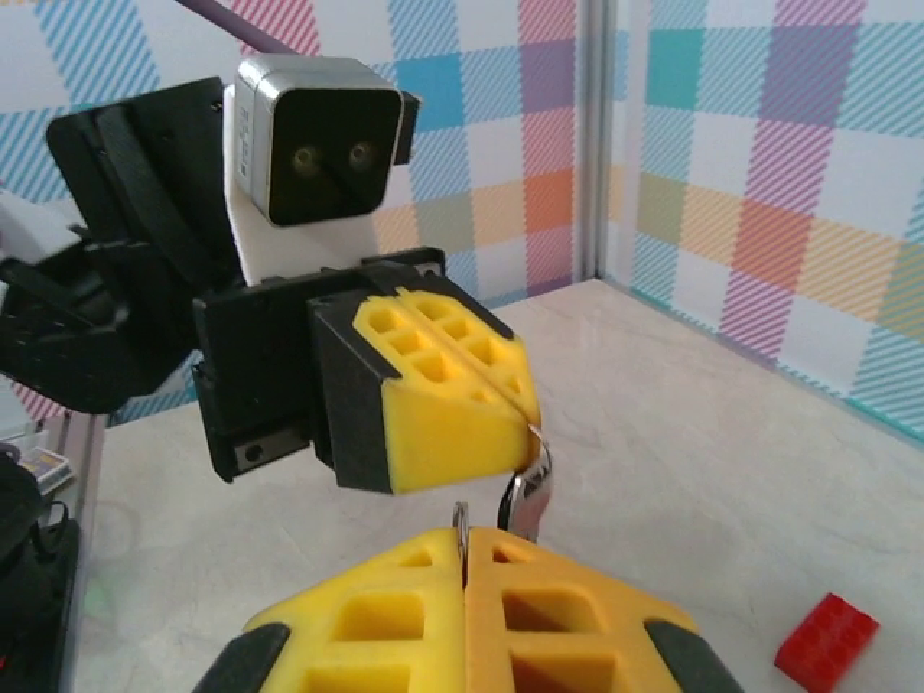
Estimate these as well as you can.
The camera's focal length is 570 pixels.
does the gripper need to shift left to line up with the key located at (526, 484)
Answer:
No
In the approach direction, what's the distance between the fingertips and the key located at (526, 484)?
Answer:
About 4.8 cm
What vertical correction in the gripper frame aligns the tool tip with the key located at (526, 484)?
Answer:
Down by 2.4 cm
